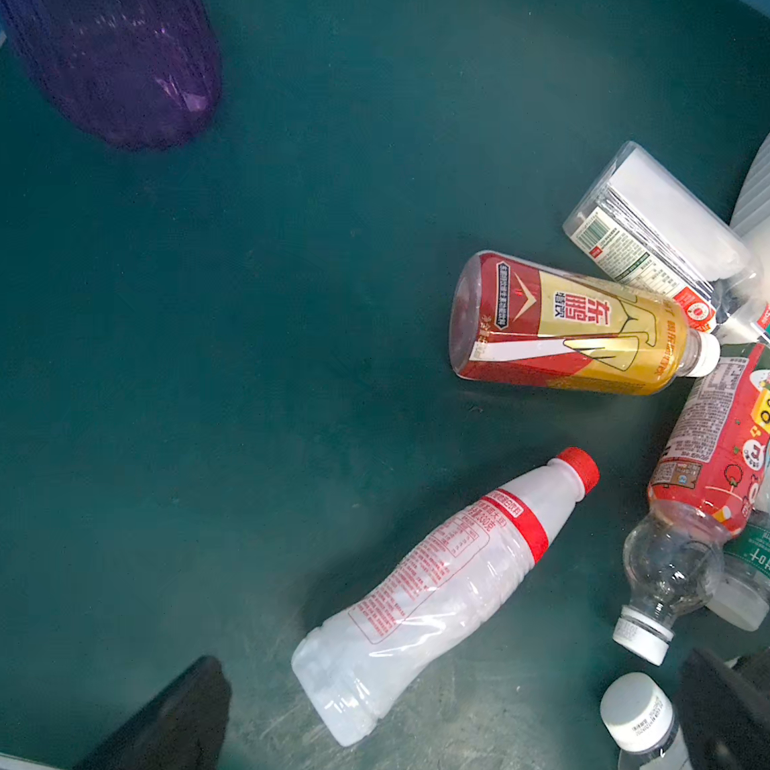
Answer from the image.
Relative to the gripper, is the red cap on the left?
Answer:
No.
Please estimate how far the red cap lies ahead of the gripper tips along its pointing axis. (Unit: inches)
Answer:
Approx. 7.1 inches.
